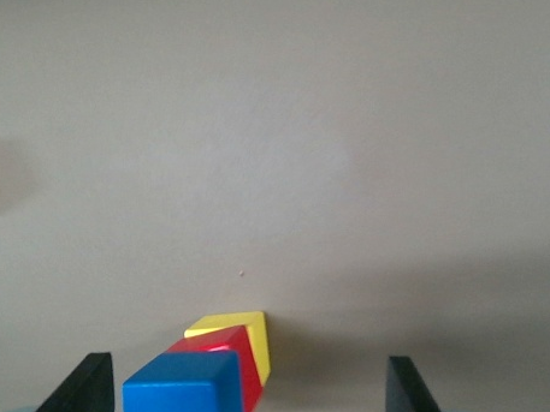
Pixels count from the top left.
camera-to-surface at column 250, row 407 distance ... 27.2 centimeters.
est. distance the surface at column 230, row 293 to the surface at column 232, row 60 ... 18.5 centimeters.
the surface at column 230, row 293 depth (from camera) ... 36.9 centimeters.
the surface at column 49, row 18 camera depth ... 39.4 centimeters.
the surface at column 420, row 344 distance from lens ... 34.7 centimeters.
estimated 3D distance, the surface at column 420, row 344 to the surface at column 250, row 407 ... 14.5 centimeters.
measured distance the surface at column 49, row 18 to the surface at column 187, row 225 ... 21.3 centimeters.
